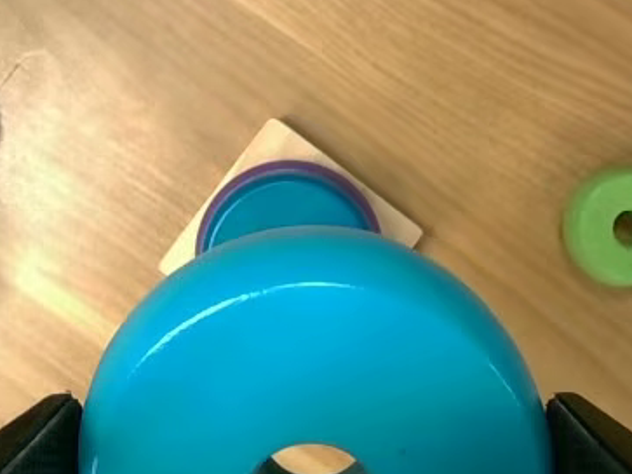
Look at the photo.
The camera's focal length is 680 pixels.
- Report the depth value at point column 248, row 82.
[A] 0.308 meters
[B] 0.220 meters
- A
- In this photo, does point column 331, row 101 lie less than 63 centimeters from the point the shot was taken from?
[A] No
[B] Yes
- B
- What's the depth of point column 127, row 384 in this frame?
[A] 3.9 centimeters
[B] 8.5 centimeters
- B
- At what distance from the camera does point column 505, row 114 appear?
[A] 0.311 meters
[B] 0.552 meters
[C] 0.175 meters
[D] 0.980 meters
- A
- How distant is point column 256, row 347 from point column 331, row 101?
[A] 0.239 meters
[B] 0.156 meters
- A
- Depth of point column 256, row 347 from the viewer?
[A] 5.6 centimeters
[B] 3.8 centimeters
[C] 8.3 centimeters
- C
